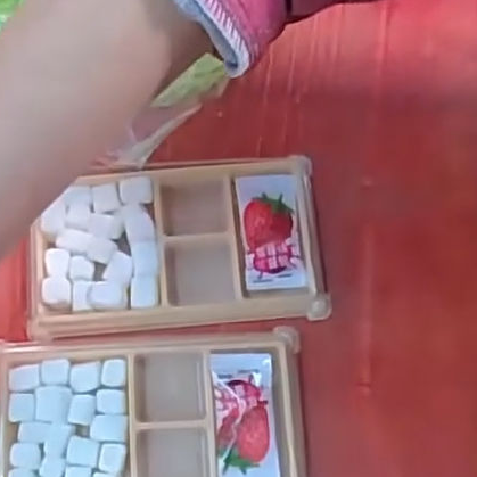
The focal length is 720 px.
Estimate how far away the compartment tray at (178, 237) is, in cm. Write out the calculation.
Edge pixels: (29, 260), (318, 239)
True size ≈ 13.6 cm
Apparent size = sqrt((318 - 29)^2 + (260 - 239)^2) = 290 px
Distance = focal length * true size / apparent size = 720 * 13.6 / 290 = 33.8 cm
